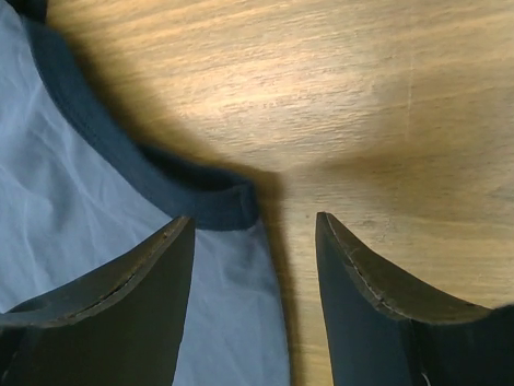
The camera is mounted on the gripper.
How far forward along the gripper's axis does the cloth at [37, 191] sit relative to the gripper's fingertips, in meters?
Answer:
0.064 meters.
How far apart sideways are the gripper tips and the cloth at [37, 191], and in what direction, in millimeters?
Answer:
Maybe 125 millimeters to the left.
